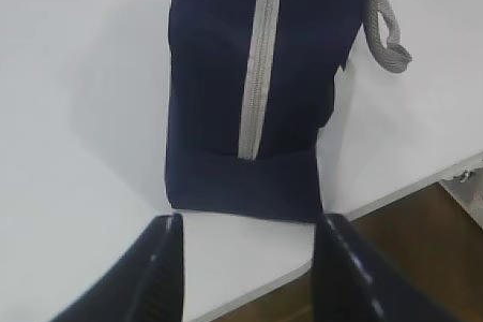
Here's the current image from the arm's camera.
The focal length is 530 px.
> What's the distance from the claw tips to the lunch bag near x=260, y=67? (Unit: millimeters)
Approximately 224 mm
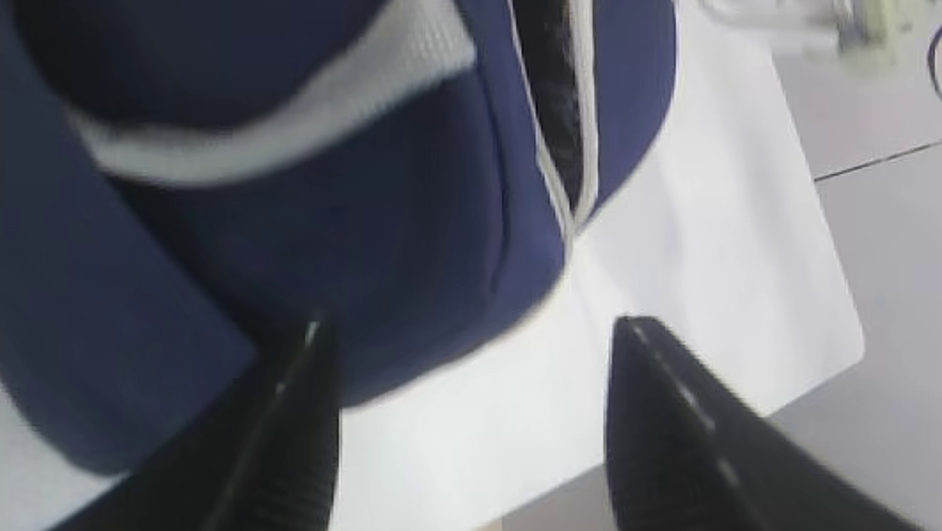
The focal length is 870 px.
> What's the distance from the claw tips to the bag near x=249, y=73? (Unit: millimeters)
Approximately 90 mm
